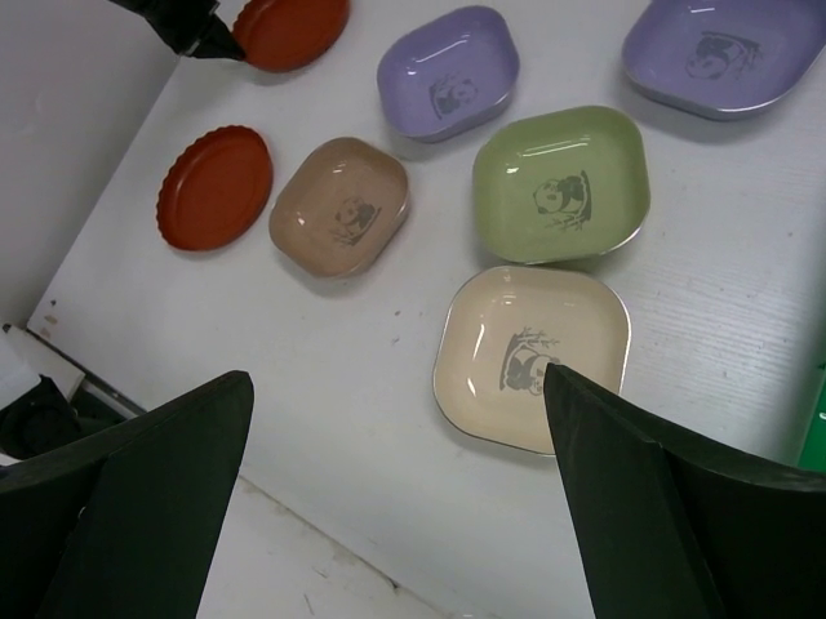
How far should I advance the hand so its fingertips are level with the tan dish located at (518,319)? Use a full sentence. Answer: The forward distance from the fingertips along the gripper's axis to the tan dish located at (518,319) is 0.197 metres.
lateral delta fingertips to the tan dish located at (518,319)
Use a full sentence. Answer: The lateral move that lines the hand up with the tan dish located at (518,319) is 0.094 metres right.
